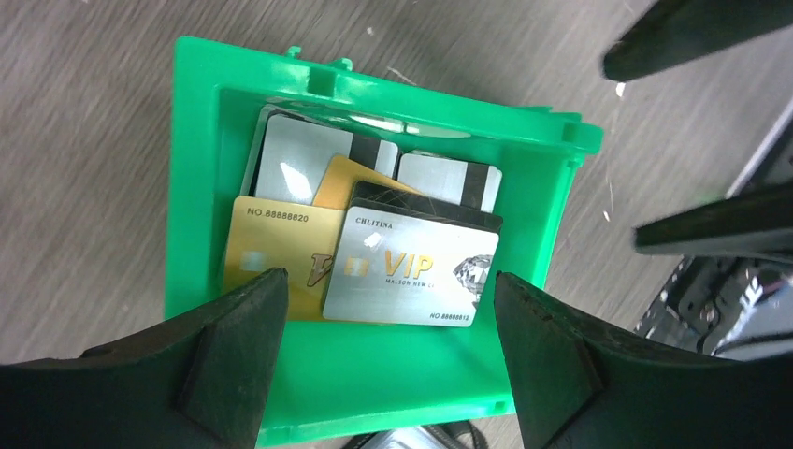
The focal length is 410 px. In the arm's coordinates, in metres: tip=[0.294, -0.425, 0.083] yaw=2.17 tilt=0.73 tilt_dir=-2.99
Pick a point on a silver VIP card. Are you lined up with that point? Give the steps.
Silver VIP card: at (411, 262)
Going straight down, the gripper lands at: (360, 249)
Gap right in the image ≈ 0.026 m
Gap up in the image ≈ -0.010 m
Image right, in the arm's axes = (cos(yaw), sin(yaw)) = (cos(2.17), sin(2.17)) = (-0.564, 0.826)
Image up, in the arm's axes = (-sin(yaw), cos(yaw)) = (-0.826, -0.564)
Move = gap right × image right + gap up × image up = 0.026 × (-0.564, 0.826) + (-0.010) × (-0.826, -0.564) = (-0.006, 0.027) m
Target = tip + move = (0.294, -0.425) + (-0.006, 0.027) = (0.288, -0.398) m
Length of the move = √((-0.006)² + 0.027²) = 0.028 m
Lined up (within 0.02 m)? 0.028 ≥ 0.02, so no
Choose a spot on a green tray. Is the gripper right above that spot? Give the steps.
Green tray: at (370, 378)
Going straight down, the gripper lands at: (360, 249)
Gap right in the image ≈ -0.007 m, after correcting for the viewing angle (in raw pixels, the point is right of the landing spot)
Gap up in the image ≈ -0.045 m
Image right, in the arm's axes = (cos(yaw), sin(yaw)) = (cos(2.17), sin(2.17)) = (-0.564, 0.826)
Image up, in the arm's axes = (-sin(yaw), cos(yaw)) = (-0.826, -0.564)
Move = gap right × image right + gap up × image up = -0.007 × (-0.564, 0.826) + (-0.045) × (-0.826, -0.564) = (0.041, 0.020) m
Target = tip + move = (0.294, -0.425) + (0.041, 0.020) = (0.335, -0.405) m
Length of the move = √(0.041² + 0.020²) = 0.046 m
Lined up (within 0.02 m)? 0.046 ≥ 0.02, so no
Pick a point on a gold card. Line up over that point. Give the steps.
Gold card: at (281, 233)
Going straight down, the gripper lands at: (360, 249)
Gap right in the image ≈ -0.034 m
Gap up in the image ≈ 0.010 m
Image right, in the arm's axes = (cos(yaw), sin(yaw)) = (cos(2.17), sin(2.17)) = (-0.564, 0.826)
Image up, in the arm's axes = (-sin(yaw), cos(yaw)) = (-0.826, -0.564)
Move = gap right × image right + gap up × image up = -0.034 × (-0.564, 0.826) + 0.010 × (-0.826, -0.564) = (0.011, -0.034) m
Target = tip + move = (0.294, -0.425) + (0.011, -0.034) = (0.305, -0.459) m
Length of the move = √(0.011² + (-0.034)²) = 0.036 m
Lined up to begin with (within 0.02 m)? 0.036 ≥ 0.02, so no
